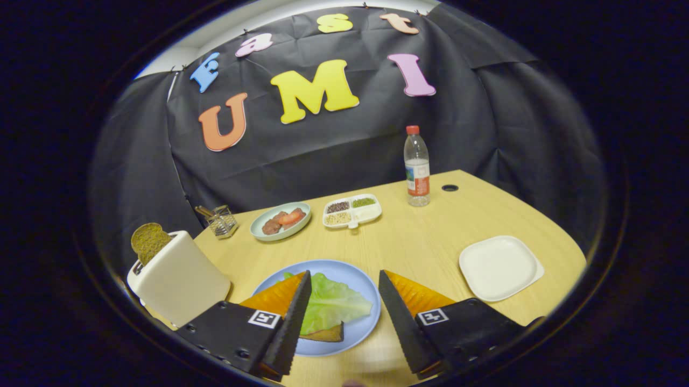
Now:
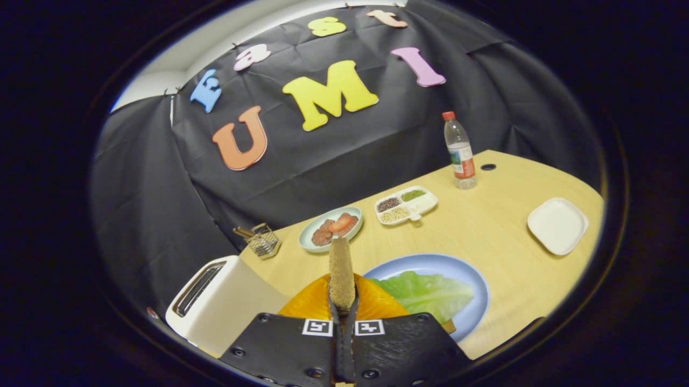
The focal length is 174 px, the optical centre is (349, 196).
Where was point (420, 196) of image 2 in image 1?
[368, 205]
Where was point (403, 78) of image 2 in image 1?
[391, 85]
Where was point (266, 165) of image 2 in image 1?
[241, 150]
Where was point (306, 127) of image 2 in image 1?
[283, 119]
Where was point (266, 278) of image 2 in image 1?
[213, 257]
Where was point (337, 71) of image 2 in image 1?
[327, 69]
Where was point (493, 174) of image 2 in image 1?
[451, 196]
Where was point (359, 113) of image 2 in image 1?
[337, 113]
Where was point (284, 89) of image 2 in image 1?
[272, 80]
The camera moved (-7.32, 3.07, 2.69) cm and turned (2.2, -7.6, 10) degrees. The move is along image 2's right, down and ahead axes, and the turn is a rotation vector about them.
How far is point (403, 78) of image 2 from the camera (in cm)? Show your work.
Same point in image 1: (391, 85)
Lens distortion: too large to triangulate
Depth by eye ≈ 58.2 cm
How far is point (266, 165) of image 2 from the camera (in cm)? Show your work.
Same point in image 1: (241, 150)
Lens distortion: too large to triangulate
Depth by eye ≈ 73.1 cm
